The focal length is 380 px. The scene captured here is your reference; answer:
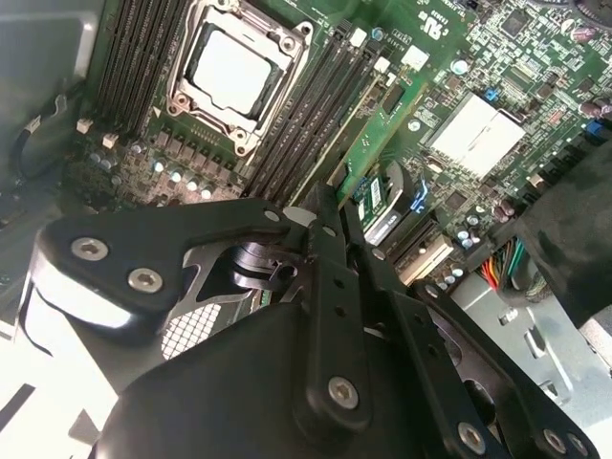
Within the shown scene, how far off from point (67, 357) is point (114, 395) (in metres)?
0.017

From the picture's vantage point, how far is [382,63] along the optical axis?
0.724 ft

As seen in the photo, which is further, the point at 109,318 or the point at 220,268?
the point at 220,268

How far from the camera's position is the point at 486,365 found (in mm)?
100

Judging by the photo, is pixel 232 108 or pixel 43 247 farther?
pixel 232 108

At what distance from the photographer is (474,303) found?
291mm

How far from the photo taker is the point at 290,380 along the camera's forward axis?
0.072m

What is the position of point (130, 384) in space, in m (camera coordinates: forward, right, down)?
(0.061, -0.028, 0.026)

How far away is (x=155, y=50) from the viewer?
0.823 feet

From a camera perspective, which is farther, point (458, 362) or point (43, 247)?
point (458, 362)

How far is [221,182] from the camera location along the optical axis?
295mm

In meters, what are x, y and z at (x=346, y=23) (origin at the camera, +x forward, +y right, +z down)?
(0.216, 0.024, -0.116)

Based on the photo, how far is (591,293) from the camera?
0.184 m

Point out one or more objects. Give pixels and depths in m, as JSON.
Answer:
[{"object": "socket", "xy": [229, 73], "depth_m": 0.246}]

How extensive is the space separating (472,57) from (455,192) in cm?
9.1

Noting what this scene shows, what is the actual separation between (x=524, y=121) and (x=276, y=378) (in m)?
0.247

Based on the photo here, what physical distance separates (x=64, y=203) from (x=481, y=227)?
327 millimetres

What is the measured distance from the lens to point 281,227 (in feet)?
0.390
